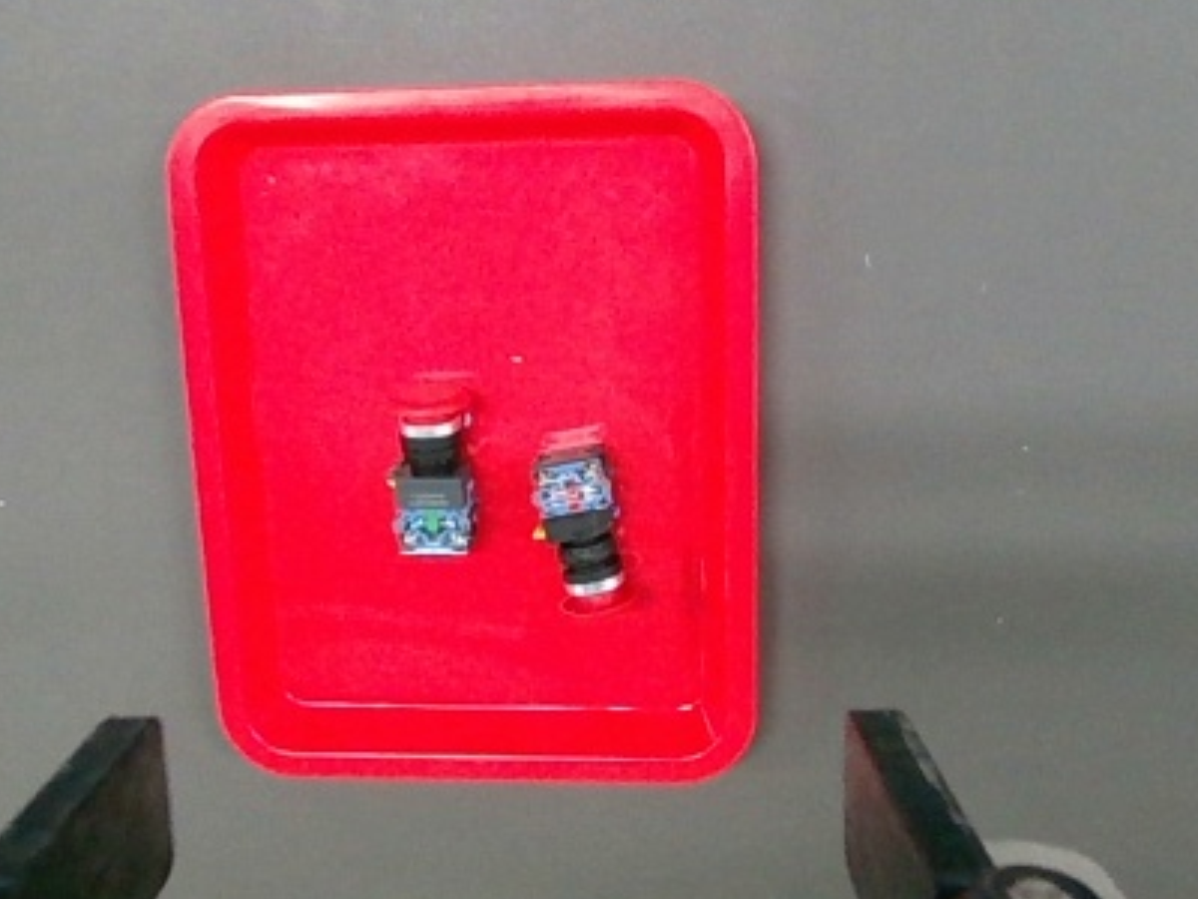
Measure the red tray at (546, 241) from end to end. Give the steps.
Real size ≈ 33.3 cm
Edges: (462, 91), (462, 774)
Size in the image = 774 - 91 = 683 px
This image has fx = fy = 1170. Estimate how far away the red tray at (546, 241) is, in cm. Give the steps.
Depth = focal length × real size / size in the image = 1170 × 33.3 / 683 = 57.0 cm
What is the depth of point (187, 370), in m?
0.551
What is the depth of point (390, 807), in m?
0.610
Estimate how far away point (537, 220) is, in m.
0.545
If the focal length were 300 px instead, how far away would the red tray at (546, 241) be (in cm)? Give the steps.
Depth = focal length × real size / size in the image = 300 × 33.3 / 683 = 14.6 cm
